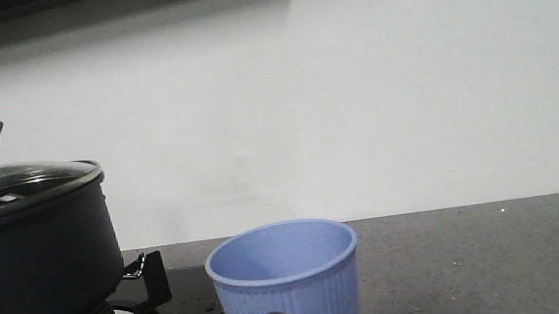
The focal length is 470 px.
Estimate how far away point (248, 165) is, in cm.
59.9
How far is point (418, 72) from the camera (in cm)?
53.5
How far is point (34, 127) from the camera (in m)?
0.622
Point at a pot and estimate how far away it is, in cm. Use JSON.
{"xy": [25, 260], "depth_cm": 27.7}
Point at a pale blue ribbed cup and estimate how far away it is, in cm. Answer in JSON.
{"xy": [287, 290], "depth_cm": 21.9}
